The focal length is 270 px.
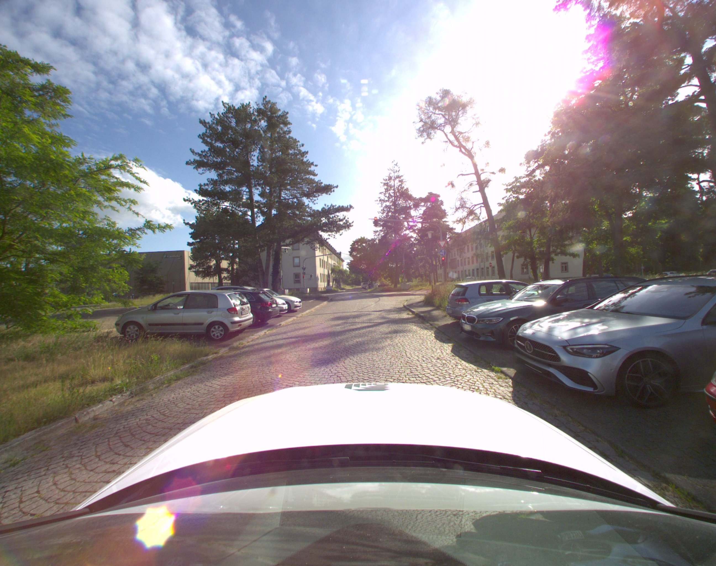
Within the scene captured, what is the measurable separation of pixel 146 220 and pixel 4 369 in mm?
5877

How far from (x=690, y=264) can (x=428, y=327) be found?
104931 mm

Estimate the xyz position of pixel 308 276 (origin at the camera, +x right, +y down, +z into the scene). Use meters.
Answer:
(-11.60, -1.07, 57.08)

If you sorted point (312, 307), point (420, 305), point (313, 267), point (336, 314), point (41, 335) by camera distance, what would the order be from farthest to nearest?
point (313, 267)
point (312, 307)
point (420, 305)
point (336, 314)
point (41, 335)

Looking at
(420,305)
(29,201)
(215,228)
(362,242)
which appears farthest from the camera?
(362,242)

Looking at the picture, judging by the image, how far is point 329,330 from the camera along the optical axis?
894 cm

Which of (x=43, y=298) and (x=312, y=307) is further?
(x=312, y=307)

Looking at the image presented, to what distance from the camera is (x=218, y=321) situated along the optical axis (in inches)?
311

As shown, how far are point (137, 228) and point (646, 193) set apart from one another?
55.9ft

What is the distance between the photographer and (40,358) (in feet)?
19.7

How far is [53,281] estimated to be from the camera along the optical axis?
7.73 m

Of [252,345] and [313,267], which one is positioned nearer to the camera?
[252,345]

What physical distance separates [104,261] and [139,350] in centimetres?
422

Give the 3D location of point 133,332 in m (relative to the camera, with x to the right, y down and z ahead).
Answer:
(-6.74, 1.49, 7.88)

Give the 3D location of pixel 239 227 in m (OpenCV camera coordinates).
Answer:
(-11.13, -4.85, 24.23)

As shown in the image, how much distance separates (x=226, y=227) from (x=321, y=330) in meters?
20.9

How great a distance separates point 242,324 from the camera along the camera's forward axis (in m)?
8.43

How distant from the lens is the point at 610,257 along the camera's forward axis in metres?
22.6

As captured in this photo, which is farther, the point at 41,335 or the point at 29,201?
the point at 41,335

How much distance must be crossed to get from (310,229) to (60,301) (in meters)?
19.2

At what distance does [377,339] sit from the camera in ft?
23.9

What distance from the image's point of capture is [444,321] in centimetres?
1007

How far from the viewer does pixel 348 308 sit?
16.6 metres
